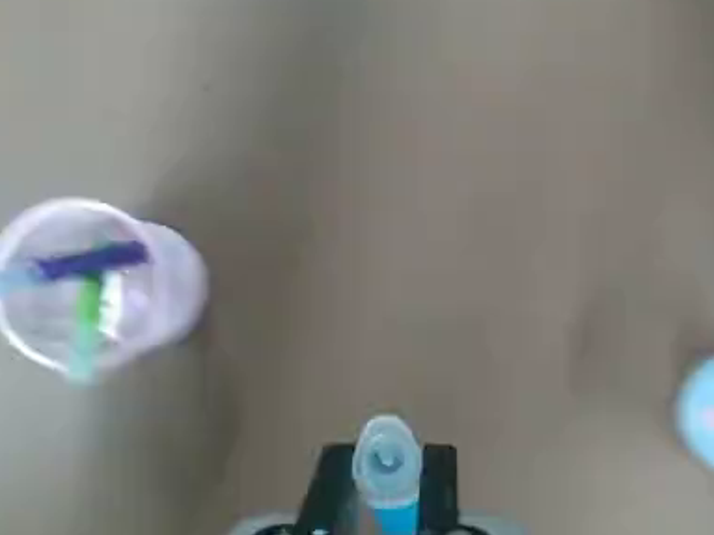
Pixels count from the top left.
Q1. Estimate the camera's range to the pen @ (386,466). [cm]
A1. 15 cm.

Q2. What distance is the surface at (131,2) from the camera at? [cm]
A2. 49 cm.

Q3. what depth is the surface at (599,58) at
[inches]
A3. 19 in.

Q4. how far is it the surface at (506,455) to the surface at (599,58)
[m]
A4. 0.28 m.

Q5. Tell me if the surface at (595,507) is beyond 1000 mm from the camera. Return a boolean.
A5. False

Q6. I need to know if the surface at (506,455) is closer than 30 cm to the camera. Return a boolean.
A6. False

